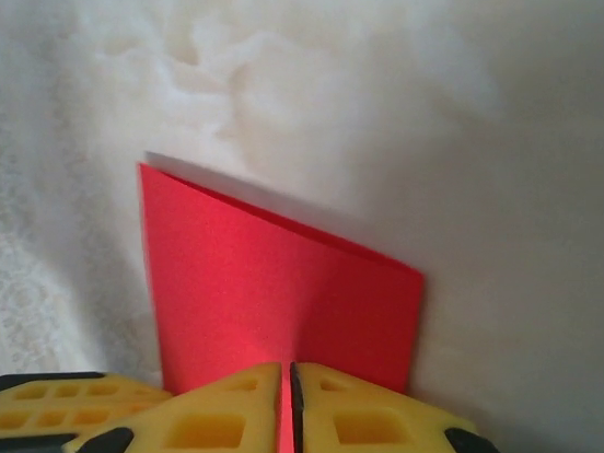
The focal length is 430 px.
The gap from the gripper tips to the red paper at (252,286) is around 2.4 cm.
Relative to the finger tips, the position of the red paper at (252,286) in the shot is higher.
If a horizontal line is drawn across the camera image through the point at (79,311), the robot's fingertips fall below it.
